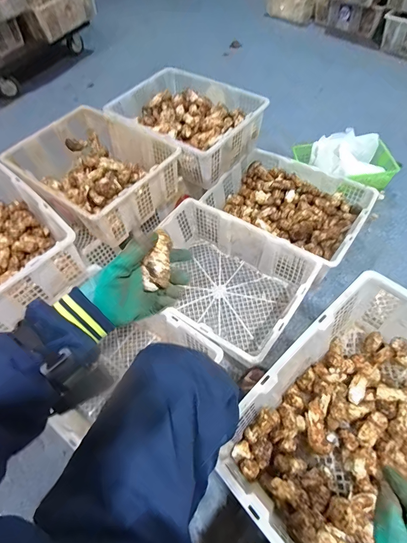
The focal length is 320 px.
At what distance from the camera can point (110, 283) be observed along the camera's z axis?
37.5 centimetres

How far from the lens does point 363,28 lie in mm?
1703

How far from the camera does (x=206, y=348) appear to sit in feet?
2.495

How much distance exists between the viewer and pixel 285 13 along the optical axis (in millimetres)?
1884

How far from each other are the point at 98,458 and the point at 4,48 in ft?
6.356

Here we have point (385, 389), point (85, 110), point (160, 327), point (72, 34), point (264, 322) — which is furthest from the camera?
point (72, 34)

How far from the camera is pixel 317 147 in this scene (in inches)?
46.45

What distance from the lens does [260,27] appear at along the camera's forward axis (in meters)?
1.940

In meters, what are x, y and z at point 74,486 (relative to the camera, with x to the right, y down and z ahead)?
(-0.154, 0.258, 0.379)

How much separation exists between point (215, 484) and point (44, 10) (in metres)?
2.077

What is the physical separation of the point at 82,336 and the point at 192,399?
0.557ft

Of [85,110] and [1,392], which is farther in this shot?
[85,110]

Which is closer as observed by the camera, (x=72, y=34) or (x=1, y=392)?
(x=1, y=392)

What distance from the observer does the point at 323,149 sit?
1.178 m

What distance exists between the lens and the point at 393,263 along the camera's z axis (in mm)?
1010

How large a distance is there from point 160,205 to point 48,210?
328mm

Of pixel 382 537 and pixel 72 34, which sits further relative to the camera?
pixel 72 34

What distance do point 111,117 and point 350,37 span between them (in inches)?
63.06

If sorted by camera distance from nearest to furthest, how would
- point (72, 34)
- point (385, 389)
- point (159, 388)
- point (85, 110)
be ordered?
point (159, 388) < point (385, 389) < point (85, 110) < point (72, 34)

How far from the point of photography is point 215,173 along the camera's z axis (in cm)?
100.7

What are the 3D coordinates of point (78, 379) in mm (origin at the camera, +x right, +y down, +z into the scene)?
(-152, 132, 384)

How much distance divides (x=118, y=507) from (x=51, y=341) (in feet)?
0.673

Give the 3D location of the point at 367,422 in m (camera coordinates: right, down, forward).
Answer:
(0.311, 0.286, 0.598)
